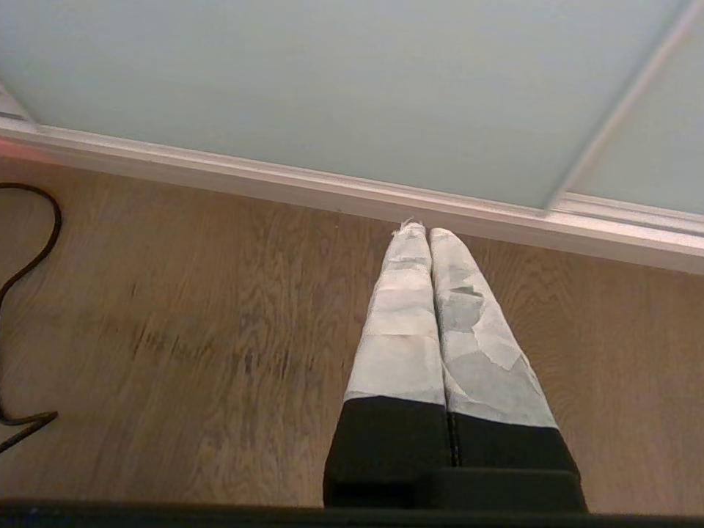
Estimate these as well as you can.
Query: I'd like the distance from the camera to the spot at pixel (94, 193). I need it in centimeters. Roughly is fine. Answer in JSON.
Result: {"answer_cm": 85}
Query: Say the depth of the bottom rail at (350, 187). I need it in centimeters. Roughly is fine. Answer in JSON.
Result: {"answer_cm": 79}
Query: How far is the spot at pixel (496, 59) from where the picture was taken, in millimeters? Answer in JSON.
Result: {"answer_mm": 513}
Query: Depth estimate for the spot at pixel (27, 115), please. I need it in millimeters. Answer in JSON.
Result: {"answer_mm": 802}
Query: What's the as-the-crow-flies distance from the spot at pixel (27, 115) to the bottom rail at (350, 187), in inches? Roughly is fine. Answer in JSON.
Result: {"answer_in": 21}
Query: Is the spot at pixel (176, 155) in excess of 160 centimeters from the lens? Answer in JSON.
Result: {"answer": false}
